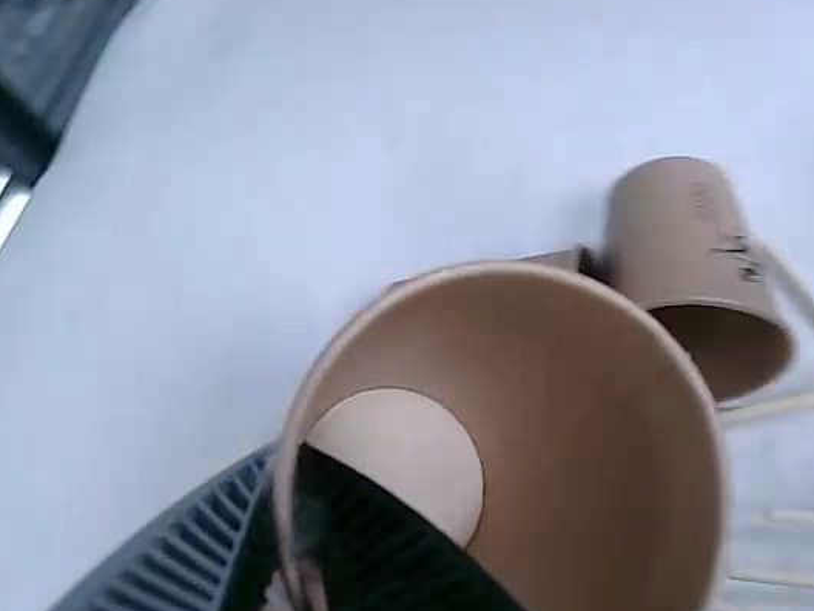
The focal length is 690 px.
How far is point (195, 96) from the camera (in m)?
0.512
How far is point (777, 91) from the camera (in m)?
0.345
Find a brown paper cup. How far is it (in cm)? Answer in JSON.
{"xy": [682, 256], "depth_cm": 24.6}
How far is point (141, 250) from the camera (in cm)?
45.7
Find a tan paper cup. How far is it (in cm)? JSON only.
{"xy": [586, 412], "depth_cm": 16.0}
